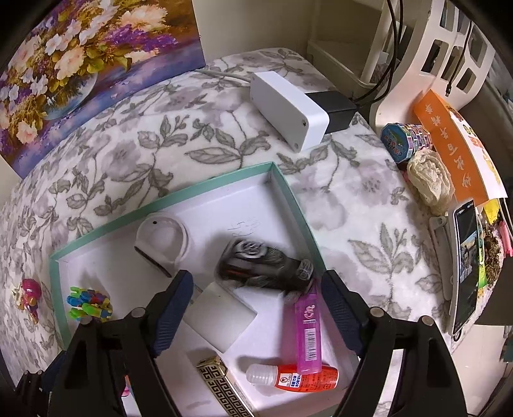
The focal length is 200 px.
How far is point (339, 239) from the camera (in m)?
0.17
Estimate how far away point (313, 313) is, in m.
0.14
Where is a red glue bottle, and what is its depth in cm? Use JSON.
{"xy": [298, 377], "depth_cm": 11.6}
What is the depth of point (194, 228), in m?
0.18
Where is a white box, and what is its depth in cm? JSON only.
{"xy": [289, 109], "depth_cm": 17.4}
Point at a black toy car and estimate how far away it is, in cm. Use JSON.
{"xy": [266, 268], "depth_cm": 13.8}
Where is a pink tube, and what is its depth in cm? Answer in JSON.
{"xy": [306, 330], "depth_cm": 12.9}
